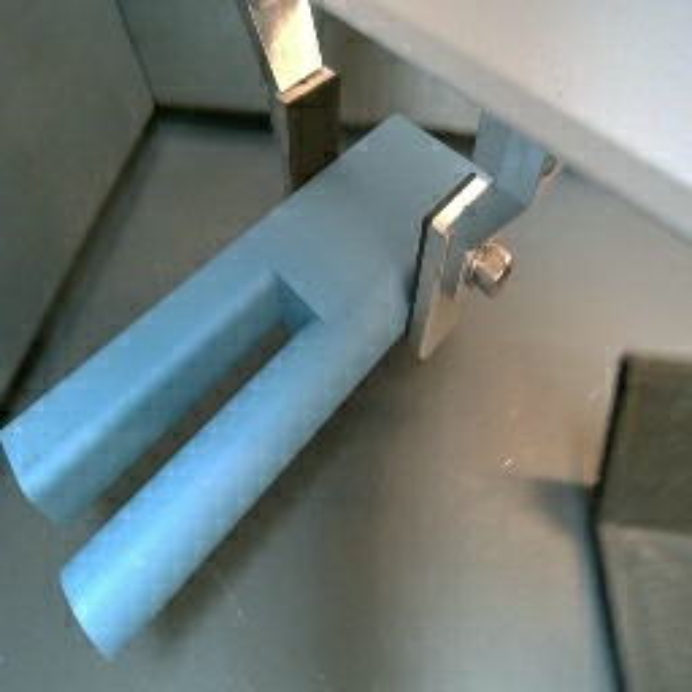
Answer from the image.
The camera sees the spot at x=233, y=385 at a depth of 161 millimetres.
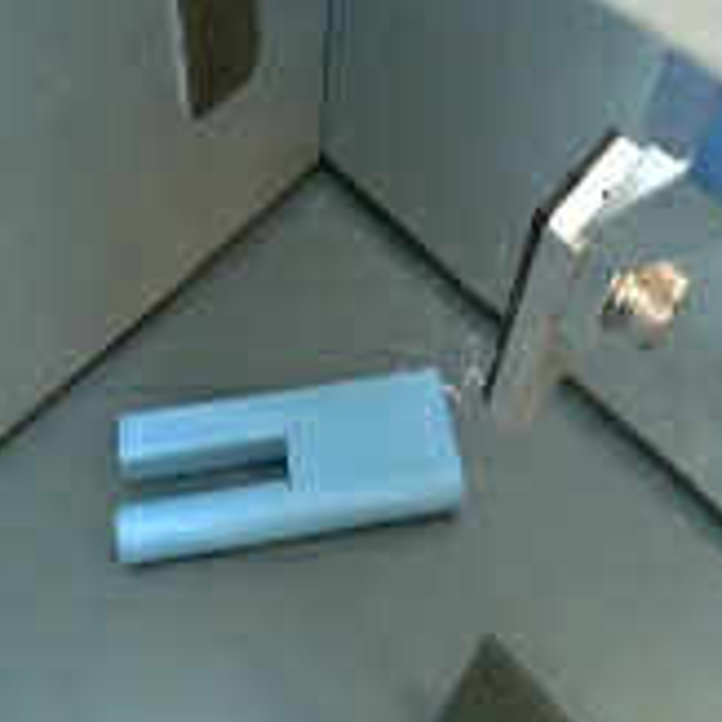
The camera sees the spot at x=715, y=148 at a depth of 91 millimetres.
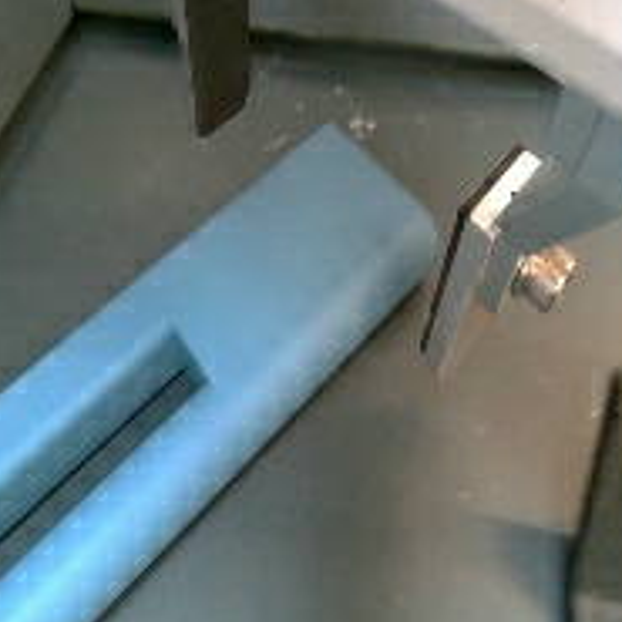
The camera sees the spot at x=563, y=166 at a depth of 96 millimetres.
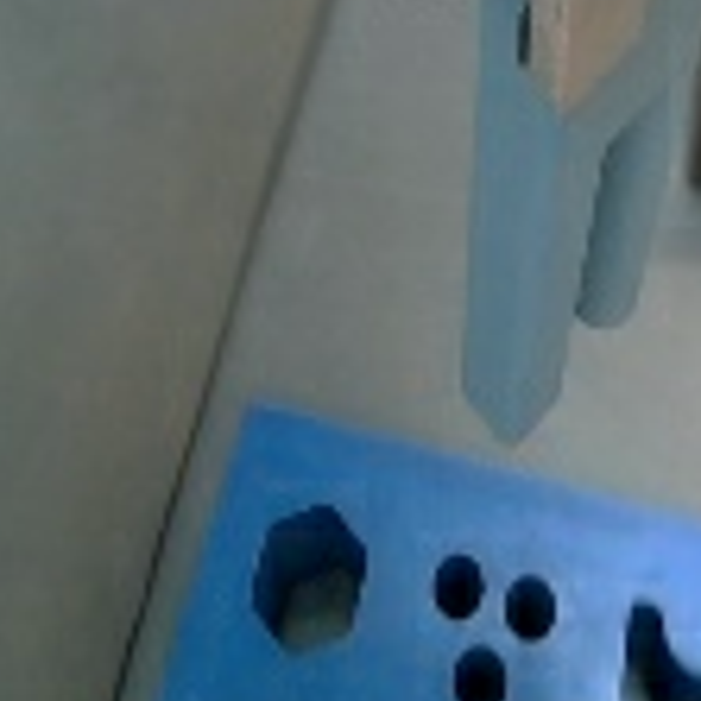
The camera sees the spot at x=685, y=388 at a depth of 437 millimetres.
